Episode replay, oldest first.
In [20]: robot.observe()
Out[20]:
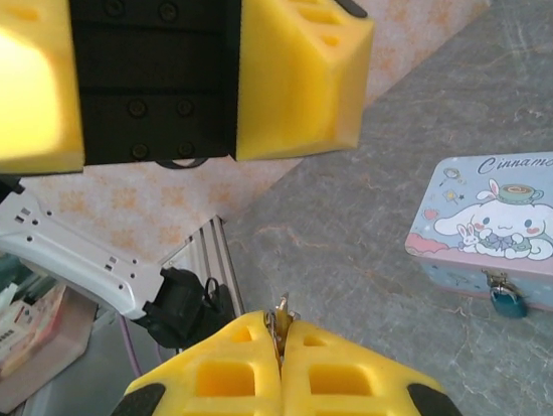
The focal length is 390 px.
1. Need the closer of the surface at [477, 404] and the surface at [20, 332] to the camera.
The surface at [477, 404]
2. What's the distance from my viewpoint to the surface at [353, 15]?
97 millimetres
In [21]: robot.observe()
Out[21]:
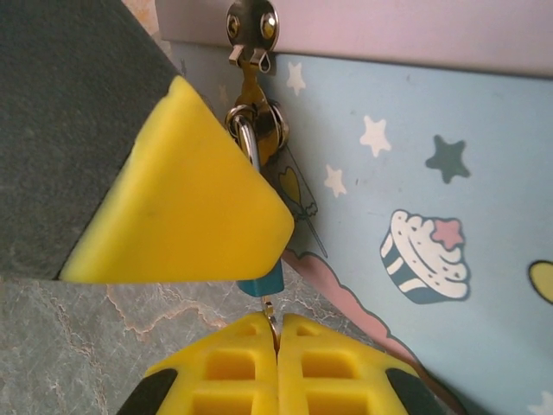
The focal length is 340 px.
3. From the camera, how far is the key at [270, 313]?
89 millimetres
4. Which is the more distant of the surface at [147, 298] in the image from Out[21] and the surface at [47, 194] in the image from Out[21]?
The surface at [147, 298] in the image from Out[21]
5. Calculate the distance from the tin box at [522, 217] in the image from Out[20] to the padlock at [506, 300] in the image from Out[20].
75 millimetres
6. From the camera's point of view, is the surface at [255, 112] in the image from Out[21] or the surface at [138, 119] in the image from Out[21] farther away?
The surface at [255, 112] in the image from Out[21]
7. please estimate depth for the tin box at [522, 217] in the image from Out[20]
338 millimetres
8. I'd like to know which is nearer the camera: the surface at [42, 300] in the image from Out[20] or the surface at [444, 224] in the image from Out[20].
The surface at [444, 224] in the image from Out[20]
